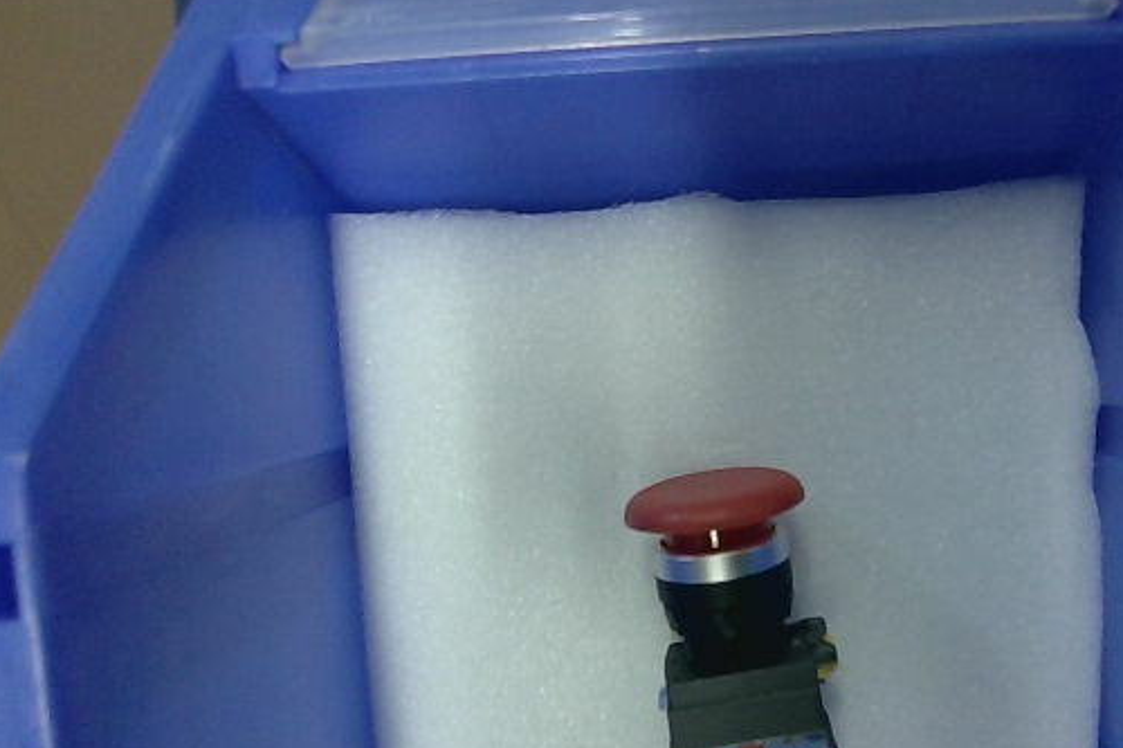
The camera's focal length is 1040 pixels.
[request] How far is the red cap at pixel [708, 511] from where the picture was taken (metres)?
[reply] The depth is 0.207 metres.
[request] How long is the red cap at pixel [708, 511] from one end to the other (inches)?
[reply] 1.5 inches, roughly.
